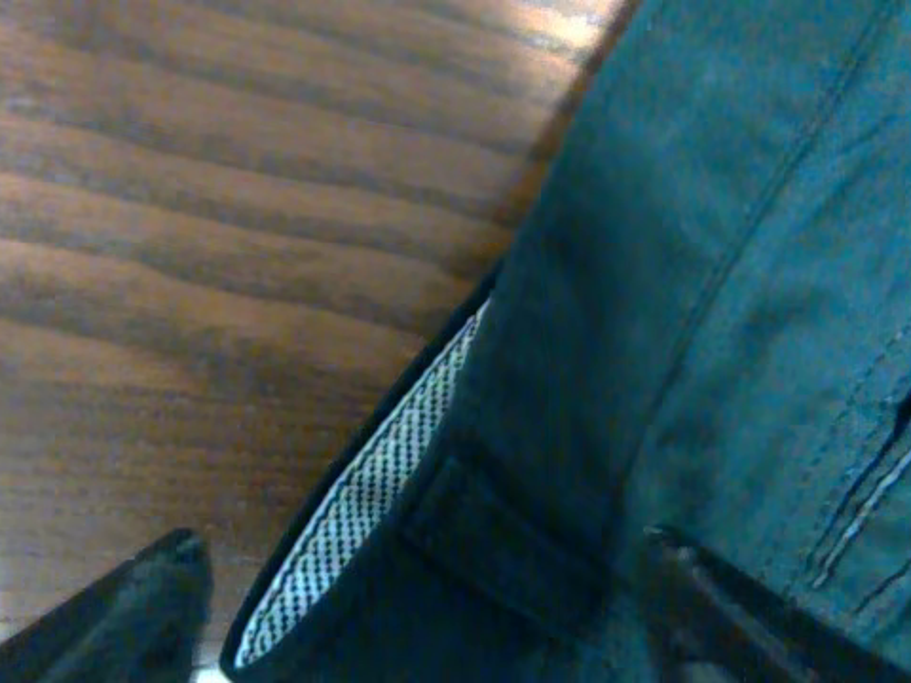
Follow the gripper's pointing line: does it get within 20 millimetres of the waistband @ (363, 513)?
yes
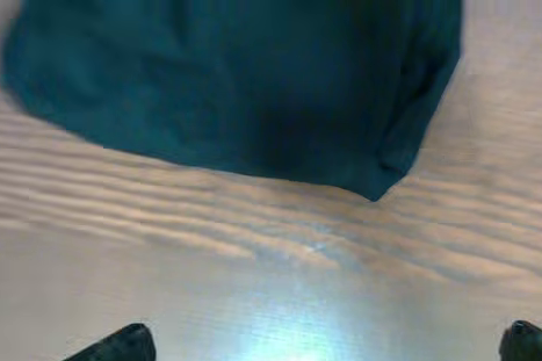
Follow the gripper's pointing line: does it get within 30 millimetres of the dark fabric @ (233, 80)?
no
